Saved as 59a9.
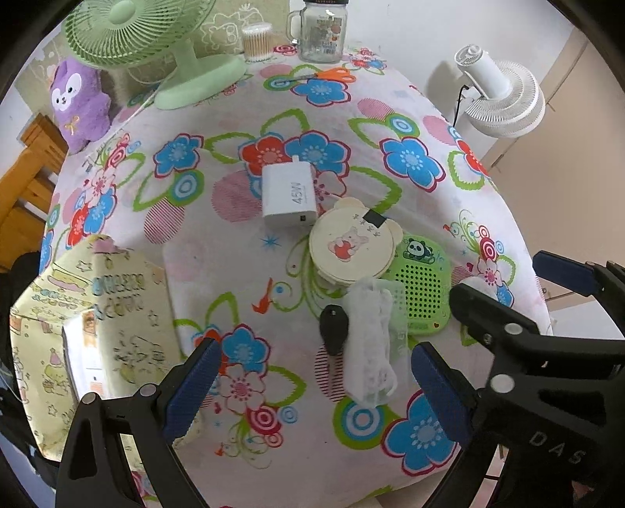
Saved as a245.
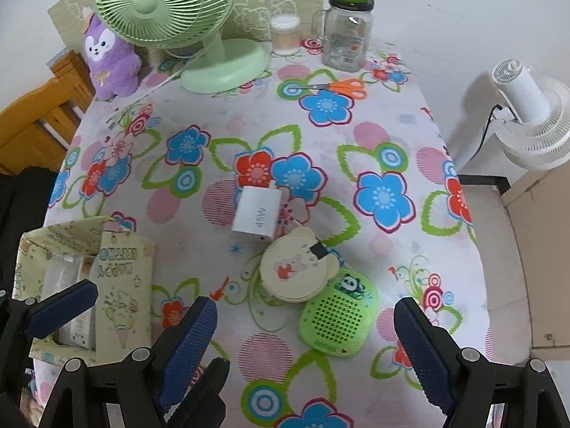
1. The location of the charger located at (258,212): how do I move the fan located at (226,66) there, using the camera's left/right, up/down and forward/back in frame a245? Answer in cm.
right 9 centimeters; down 27 centimeters; back 10 centimeters
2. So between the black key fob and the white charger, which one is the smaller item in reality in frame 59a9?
the black key fob
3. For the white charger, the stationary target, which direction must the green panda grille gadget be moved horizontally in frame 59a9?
left
